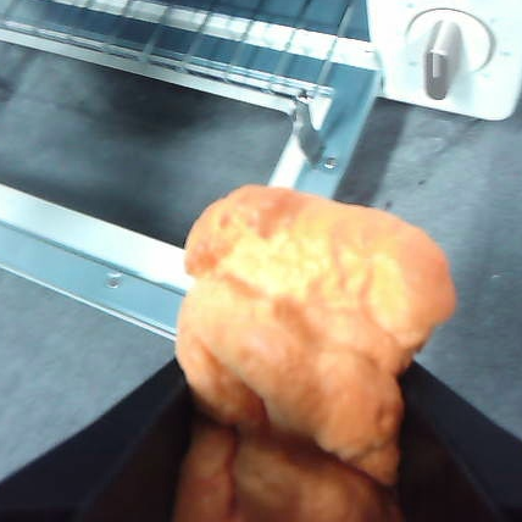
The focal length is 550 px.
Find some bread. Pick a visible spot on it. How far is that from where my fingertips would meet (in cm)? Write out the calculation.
Where the fingertips would meet: at (293, 359), depth: about 12.3 cm
Bread: at (309, 327), depth: about 9.7 cm
Ahead = object depth - fingertip depth = 9.7 - 12.3 = -2.6 cm
Right of the fingertips: about 0.3 cm
Down from the fingertips: about -1.2 cm
Total distance = sqrt(ahead^2 + right^2 + down^2) = sqrt((-2.6)^2 + 0.3^2 + (-1.2)^2) = 2.9 cm
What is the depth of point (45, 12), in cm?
36.8
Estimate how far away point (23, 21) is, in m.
0.38
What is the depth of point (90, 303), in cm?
27.2
